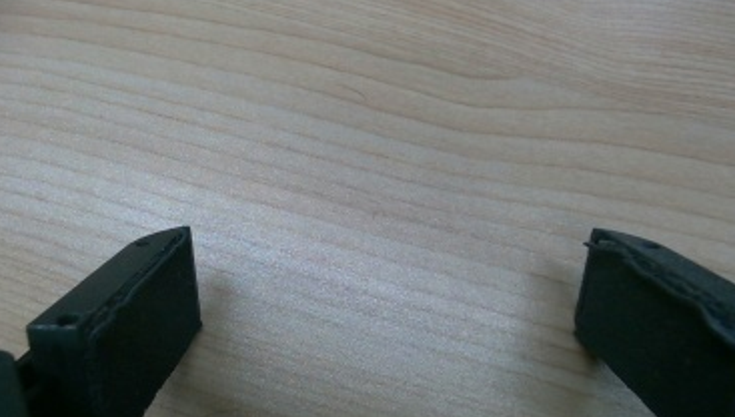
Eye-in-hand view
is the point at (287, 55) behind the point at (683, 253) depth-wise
yes

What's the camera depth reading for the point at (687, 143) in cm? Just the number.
12.0

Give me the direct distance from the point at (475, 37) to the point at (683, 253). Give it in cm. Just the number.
8.0

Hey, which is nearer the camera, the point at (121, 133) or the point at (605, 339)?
point at (605, 339)

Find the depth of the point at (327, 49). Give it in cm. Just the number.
12.9

